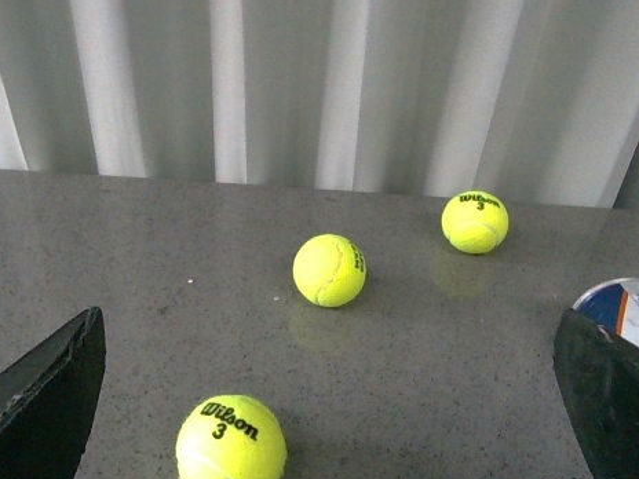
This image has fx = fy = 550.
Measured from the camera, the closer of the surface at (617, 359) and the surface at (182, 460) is the surface at (617, 359).
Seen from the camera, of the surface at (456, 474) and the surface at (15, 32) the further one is the surface at (15, 32).
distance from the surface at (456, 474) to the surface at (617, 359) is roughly 34 centimeters
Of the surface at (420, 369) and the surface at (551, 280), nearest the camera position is the surface at (420, 369).
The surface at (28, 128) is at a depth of 66 centimeters.
